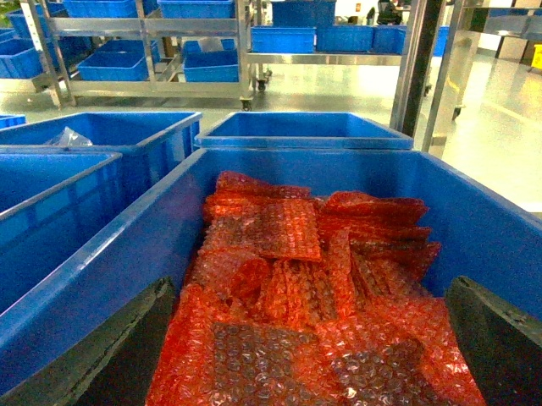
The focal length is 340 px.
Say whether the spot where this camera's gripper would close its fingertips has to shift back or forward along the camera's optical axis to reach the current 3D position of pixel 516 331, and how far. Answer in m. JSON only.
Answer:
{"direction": "back", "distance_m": 0.025}

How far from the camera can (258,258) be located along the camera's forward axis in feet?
1.097

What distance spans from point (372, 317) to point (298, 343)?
0.065 metres

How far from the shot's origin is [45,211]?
0.347 m

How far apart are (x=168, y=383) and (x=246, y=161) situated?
1.234 ft

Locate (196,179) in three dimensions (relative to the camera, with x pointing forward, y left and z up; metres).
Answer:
(0.452, 0.107, 0.040)

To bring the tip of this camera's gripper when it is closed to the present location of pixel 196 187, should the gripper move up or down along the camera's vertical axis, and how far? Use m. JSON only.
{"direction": "up", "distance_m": 0.053}

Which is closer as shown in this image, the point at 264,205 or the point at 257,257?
the point at 257,257

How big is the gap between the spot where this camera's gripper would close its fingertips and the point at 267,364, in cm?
14.9

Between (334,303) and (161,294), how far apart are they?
247 mm

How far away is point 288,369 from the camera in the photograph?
228 mm

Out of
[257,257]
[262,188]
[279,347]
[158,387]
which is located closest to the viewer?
[158,387]

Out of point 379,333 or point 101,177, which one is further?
point 101,177

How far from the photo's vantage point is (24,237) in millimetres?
320

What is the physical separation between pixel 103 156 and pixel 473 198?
0.496m

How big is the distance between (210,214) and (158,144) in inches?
9.24

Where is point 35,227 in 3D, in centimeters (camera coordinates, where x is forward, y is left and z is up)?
(33.5, 24.0, -1.8)

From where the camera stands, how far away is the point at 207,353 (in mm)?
223

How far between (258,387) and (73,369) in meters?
0.167

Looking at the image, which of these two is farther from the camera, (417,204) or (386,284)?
(417,204)

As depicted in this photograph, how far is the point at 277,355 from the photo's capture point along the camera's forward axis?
236 millimetres

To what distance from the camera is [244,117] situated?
3.141 ft

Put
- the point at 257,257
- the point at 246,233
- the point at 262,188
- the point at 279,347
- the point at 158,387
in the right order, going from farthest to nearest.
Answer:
the point at 262,188
the point at 246,233
the point at 257,257
the point at 279,347
the point at 158,387

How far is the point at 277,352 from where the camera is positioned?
24.1 cm

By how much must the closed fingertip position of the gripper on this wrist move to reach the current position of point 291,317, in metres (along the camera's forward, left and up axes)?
(0.190, -0.003, -0.070)

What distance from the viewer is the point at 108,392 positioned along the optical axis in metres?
0.068

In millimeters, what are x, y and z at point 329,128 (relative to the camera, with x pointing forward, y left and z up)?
(970, -150, 234)
